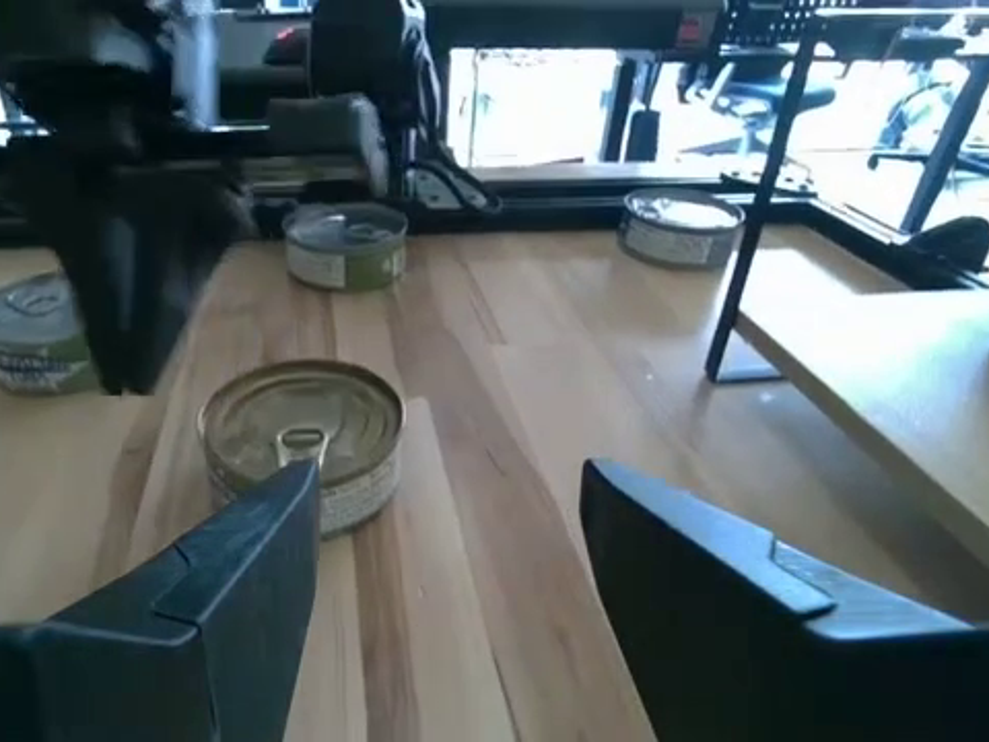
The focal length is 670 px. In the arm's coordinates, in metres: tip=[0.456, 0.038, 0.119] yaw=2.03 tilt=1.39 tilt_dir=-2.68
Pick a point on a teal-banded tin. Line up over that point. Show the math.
Teal-banded tin: at (25, 326)
Where the gripper would land: below the image
Error right in the image ~ -0.201 m
Error up in the image ~ 0.221 m
Image right, in the arm's axes = (cos(yaw), sin(yaw)) = (cos(2.03), sin(2.03)) = (-0.443, 0.896)
Image up, in the arm's axes = (-sin(yaw), cos(yaw)) = (-0.896, -0.443)
Move = error right * image right + error up * image up = -0.201 * (-0.443, 0.896) + 0.221 * (-0.896, -0.443) = (-0.109, -0.278) m
Goal = tip + move = (0.456, 0.038) + (-0.109, -0.278) = (0.347, -0.240) m
Length of the move = sqrt((-0.109)**2 + (-0.278)**2) = 0.299 m
Already lined up (within 0.02 m)? 0.299 >= 0.02, so no
